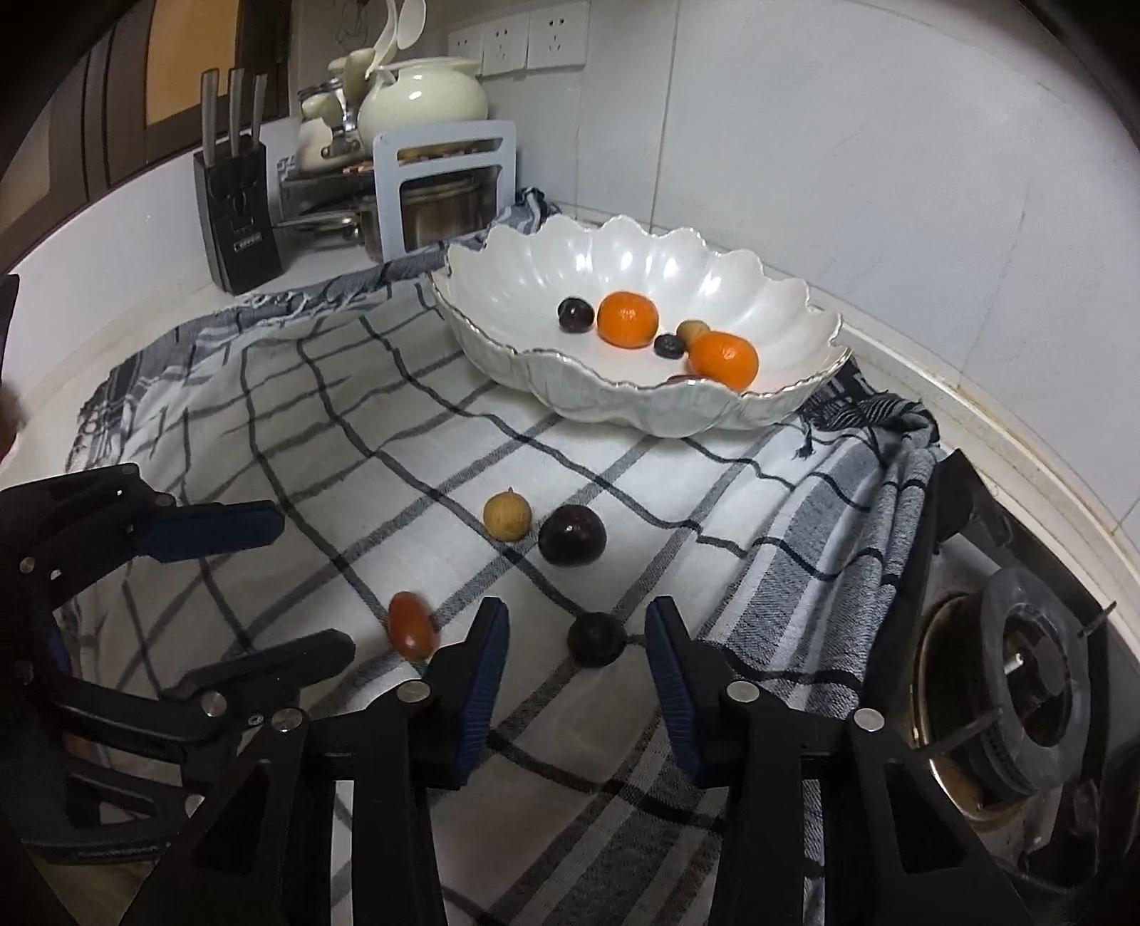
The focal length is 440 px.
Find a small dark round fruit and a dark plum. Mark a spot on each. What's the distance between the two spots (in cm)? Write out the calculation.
Small dark round fruit: pixel (597, 640), depth: about 15.7 cm
Dark plum: pixel (576, 314), depth: about 30.3 cm
Gap in the image plane: about 18.4 cm
Depth gap = 30.3 - 15.7 = 14.6 cm
Straight-line distance = sqrt(gap in the image plane^2 + depth gap^2) = sqrt(18.4^2 + 14.6^2) = 23.5 cm
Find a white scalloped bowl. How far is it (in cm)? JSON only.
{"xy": [642, 399], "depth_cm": 18.7}
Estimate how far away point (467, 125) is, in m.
0.34
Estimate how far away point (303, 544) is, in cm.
18.7
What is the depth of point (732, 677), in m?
0.08
